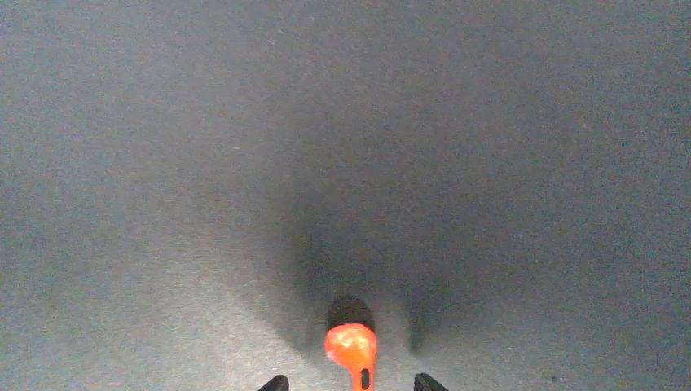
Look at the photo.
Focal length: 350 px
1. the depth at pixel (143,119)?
Maybe 5.0 in.
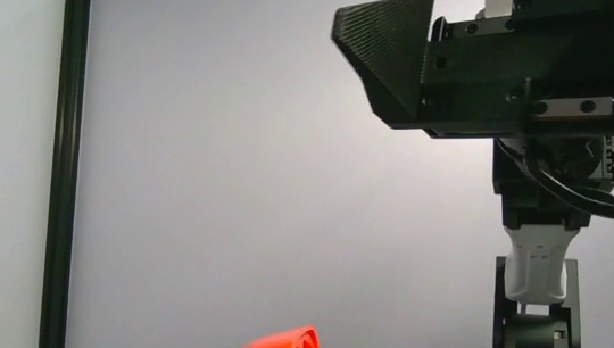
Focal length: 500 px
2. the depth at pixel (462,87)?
Maybe 9.5 in.
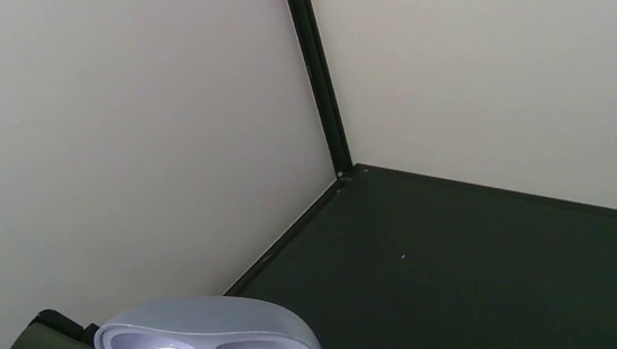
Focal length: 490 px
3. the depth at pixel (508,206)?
Maybe 31.3 in.
